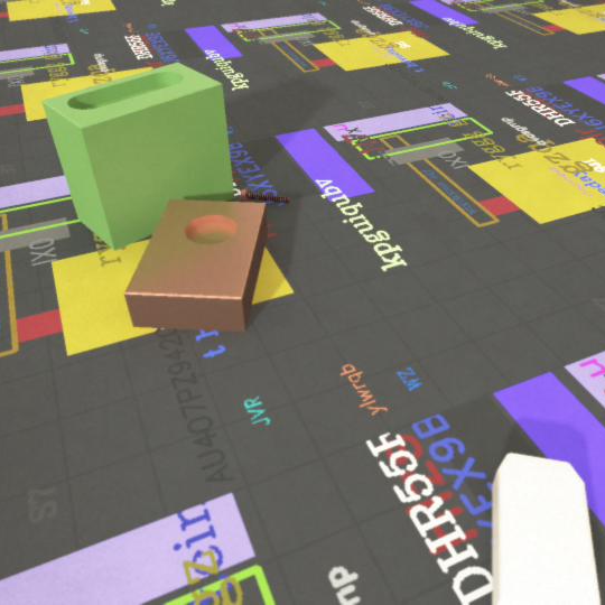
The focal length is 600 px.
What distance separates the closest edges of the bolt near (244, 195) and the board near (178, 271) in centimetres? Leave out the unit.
2.3

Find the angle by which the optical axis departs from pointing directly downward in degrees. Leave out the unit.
49

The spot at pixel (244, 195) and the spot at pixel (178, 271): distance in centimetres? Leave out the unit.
7.5

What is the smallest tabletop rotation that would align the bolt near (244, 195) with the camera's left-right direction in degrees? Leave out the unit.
13

